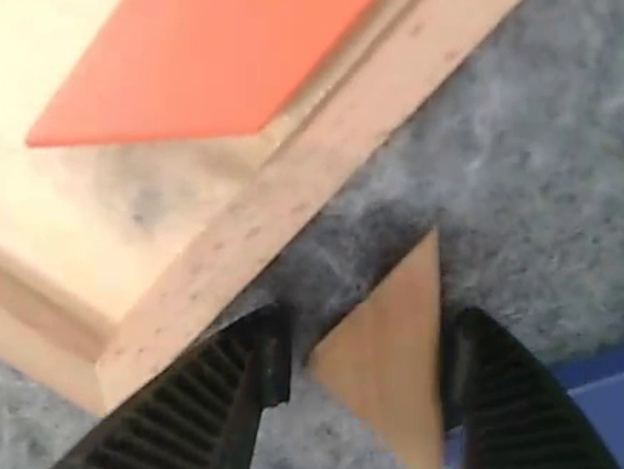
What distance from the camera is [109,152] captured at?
10.4cm

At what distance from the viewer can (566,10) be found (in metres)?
0.10

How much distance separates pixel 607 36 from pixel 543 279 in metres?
0.04

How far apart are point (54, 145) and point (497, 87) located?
6.8 cm

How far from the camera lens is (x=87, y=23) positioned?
0.10 m

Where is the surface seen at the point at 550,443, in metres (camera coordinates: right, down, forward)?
(0.033, 0.029, 0.090)

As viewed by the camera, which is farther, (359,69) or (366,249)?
(366,249)

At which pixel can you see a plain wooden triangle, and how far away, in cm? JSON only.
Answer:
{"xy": [384, 361], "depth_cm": 11.5}

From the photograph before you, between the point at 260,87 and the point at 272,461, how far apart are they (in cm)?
8.1

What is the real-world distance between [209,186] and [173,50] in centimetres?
2.5

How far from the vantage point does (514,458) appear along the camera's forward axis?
3.47 inches

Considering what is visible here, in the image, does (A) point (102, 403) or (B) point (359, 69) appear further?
(A) point (102, 403)

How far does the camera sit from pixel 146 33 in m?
0.09

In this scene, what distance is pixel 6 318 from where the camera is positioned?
111 millimetres

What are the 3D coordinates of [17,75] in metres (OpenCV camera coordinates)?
(-0.045, -0.024, 0.099)

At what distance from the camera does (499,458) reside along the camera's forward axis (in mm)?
88

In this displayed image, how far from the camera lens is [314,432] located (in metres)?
0.13

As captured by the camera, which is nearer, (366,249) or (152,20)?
(152,20)
